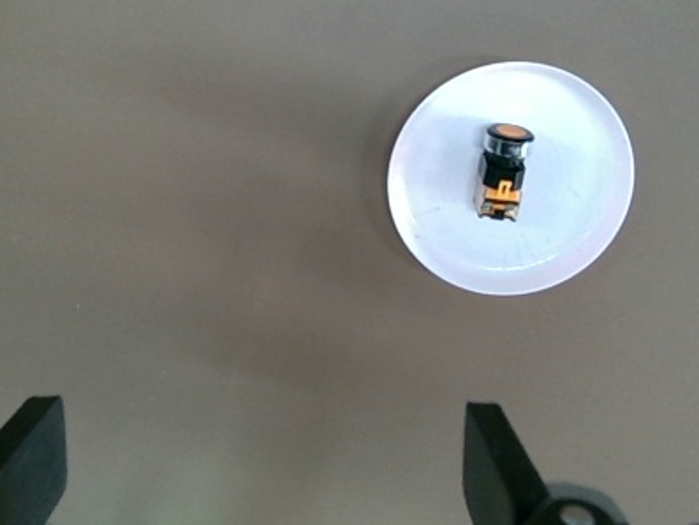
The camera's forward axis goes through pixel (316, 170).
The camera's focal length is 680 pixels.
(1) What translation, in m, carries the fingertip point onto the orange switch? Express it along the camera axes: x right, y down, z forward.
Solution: (0.150, -0.060, 0.330)
